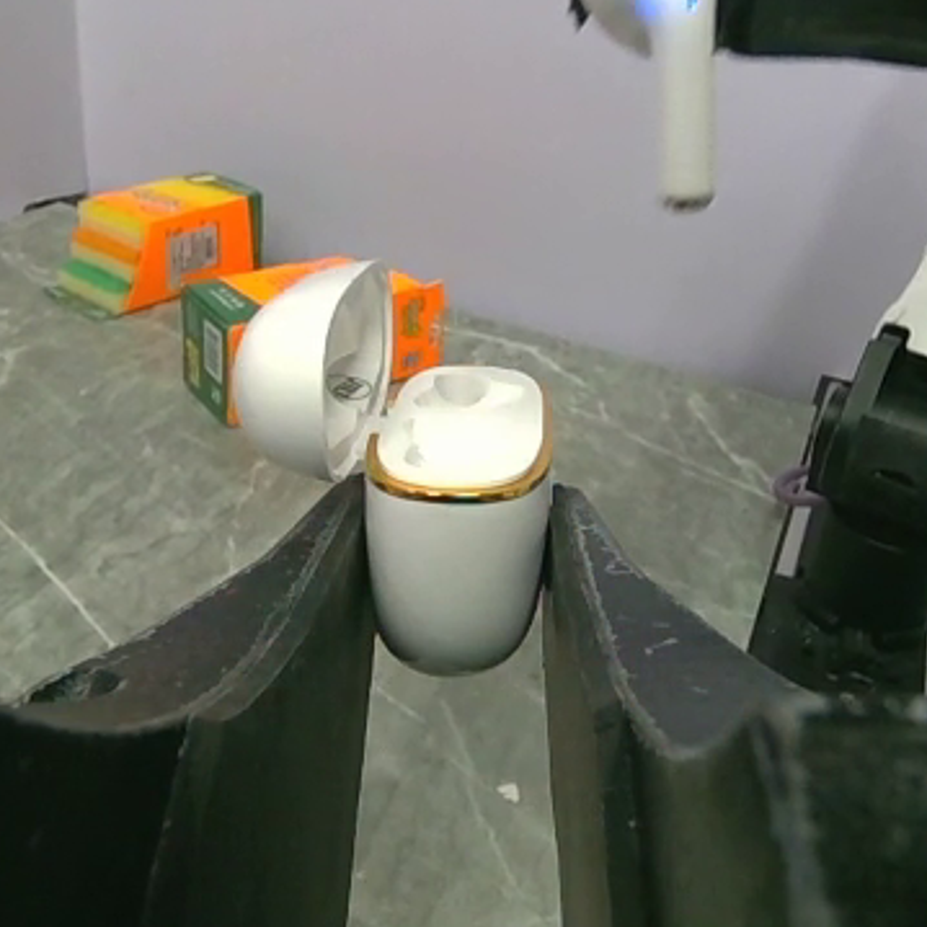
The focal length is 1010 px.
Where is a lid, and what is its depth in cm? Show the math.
Location: (313, 357)
Edge pixels: (312, 277), (312, 473)
Apparent size = 473 − 277 = 196 px
Actual size ≈ 2.6 cm
Depth = focal length × actual size / apparent size = 1010 × 2.6 / 196 = 13.4 cm
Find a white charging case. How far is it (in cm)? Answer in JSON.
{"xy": [455, 455], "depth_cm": 11.6}
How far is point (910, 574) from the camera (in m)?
0.464
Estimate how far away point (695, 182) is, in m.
0.101
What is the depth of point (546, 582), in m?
0.125
